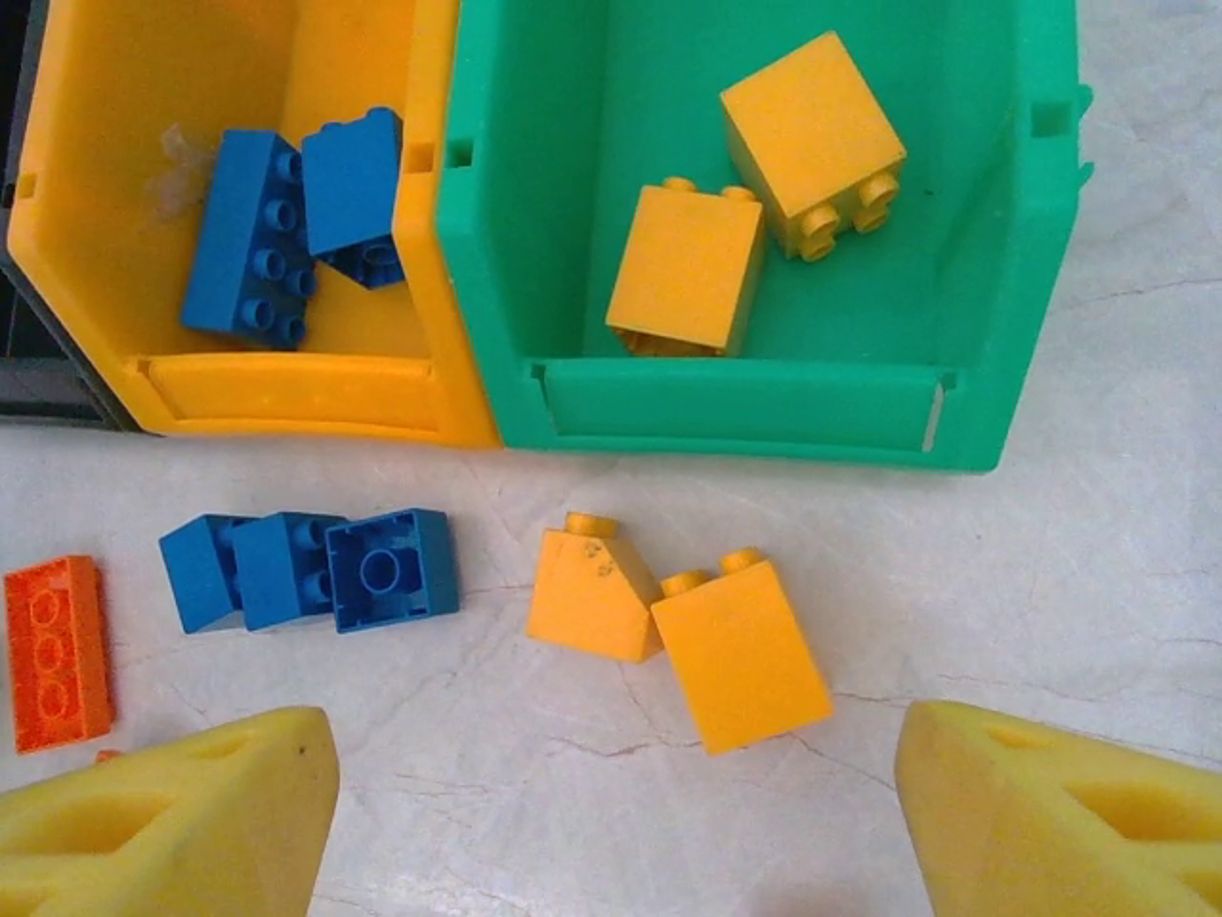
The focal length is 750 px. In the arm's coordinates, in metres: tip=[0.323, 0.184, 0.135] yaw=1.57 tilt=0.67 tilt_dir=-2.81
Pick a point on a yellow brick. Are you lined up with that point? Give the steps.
Yellow brick: pixel (745, 667)
Where the gripper would land if it went straight down: (709, 668)
Gap right in the image ≈ 0.009 m
Gap up in the image ≈ 0.000 m
Image right, in the arm's axes = (cos(yaw), sin(yaw)) = (cos(1.57), sin(1.57)) = (0.001, 1.000)
Image up, in the arm's axes = (-sin(yaw), cos(yaw)) = (-1.000, 0.001)
Move = gap right × image right + gap up × image up = 0.009 × (0.001, 1.000) + 0.000 × (-1.000, 0.001) = (0.000, 0.009) m
Goal = tip + move = (0.323, 0.184) + (0.000, 0.009) = (0.323, 0.193) m
Distance to move = √(0.000² + 0.009²) = 0.009 m
Lined up (within 0.02 m)? 0.009 < 0.02, so yes
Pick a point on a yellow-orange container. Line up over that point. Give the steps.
Yellow-orange container: pixel (142, 86)
Where the gripper would land if it went straight down: (709, 668)
Gap right in the image ≈ -0.151 m
Gap up in the image ≈ 0.162 m
Image right, in the arm's axes = (cos(yaw), sin(yaw)) = (cos(1.57), sin(1.57)) = (0.001, 1.000)
Image up, in the arm's axes = (-sin(yaw), cos(yaw)) = (-1.000, 0.001)
Move = gap right × image right + gap up × image up = -0.151 × (0.001, 1.000) + 0.162 × (-1.000, 0.001) = (-0.162, -0.151) m
Goal = tip + move = (0.323, 0.184) + (-0.162, -0.151) = (0.161, 0.033) m
Distance to move = √((-0.162)² + (-0.151)²) = 0.221 m
Already lined up (within 0.02 m)? 0.221 ≥ 0.02, so no
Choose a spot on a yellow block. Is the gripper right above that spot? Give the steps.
Yellow block: pixel (816, 148)
Where the gripper would land if it went straight down: (709, 668)
Gap right in the image ≈ 0.032 m
Gap up in the image ≈ 0.125 m
Image right, in the arm's axes = (cos(yaw), sin(yaw)) = (cos(1.57), sin(1.57)) = (0.001, 1.000)
Image up, in the arm's axes = (-sin(yaw), cos(yaw)) = (-1.000, 0.001)
Move = gap right × image right + gap up × image up = 0.032 × (0.001, 1.000) + 0.125 × (-1.000, 0.001) = (-0.125, 0.032) m
Goal = tip + move = (0.323, 0.184) + (-0.125, 0.032) = (0.198, 0.216) m
Distance to move = √((-0.125)² + 0.032²) = 0.129 m
Lined up (within 0.02 m)? 0.129 ≥ 0.02, so no
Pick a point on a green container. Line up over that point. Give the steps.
Green container: pixel (888, 348)
Where the gripper would land if it went straight down: (709, 668)
Gap right in the image ≈ 0.049 m
Gap up in the image ≈ 0.082 m
Image right, in the arm's axes = (cos(yaw), sin(yaw)) = (cos(1.57), sin(1.57)) = (0.001, 1.000)
Image up, in the arm's axes = (-sin(yaw), cos(yaw)) = (-1.000, 0.001)
Move = gap right × image right + gap up × image up = 0.049 × (0.001, 1.000) + 0.082 × (-1.000, 0.001) = (-0.082, 0.049) m
Goal = tip + move = (0.323, 0.184) + (-0.082, 0.049) = (0.241, 0.233) m
Distance to move = √((-0.082)² + 0.049²) = 0.096 m
Already lined up (within 0.02 m)? 0.096 ≥ 0.02, so no
